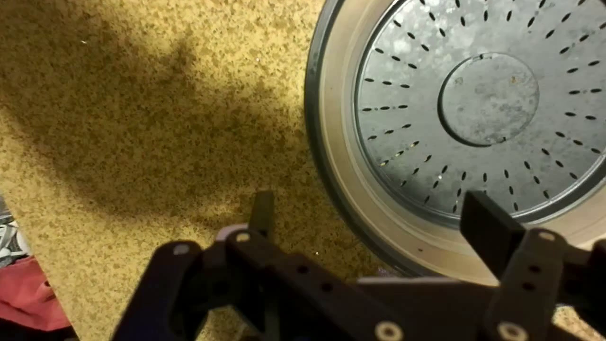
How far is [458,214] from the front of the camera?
0.297 meters

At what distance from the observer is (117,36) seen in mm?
337

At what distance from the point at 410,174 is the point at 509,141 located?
79 mm

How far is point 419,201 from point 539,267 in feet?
0.685

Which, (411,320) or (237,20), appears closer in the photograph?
(411,320)

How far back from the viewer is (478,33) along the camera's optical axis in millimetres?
259

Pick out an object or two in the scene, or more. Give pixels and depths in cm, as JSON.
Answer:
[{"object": "colander", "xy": [487, 97], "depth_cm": 26.5}, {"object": "counter", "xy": [265, 47], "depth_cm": 31.2}]

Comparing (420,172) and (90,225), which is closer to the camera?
(420,172)

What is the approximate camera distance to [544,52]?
10.03 inches

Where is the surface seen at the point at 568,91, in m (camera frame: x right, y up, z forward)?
(0.195, 0.059, 0.257)

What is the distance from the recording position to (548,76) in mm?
257

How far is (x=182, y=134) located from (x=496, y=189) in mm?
291

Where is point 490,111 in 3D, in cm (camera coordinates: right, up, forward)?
(14.2, 4.6, 26.7)

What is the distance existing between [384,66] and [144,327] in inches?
9.85

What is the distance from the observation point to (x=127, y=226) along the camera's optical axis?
0.376m

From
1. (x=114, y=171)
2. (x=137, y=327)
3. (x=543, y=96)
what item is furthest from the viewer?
(x=114, y=171)

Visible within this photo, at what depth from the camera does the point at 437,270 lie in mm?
236

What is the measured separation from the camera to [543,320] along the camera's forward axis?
0.236 feet
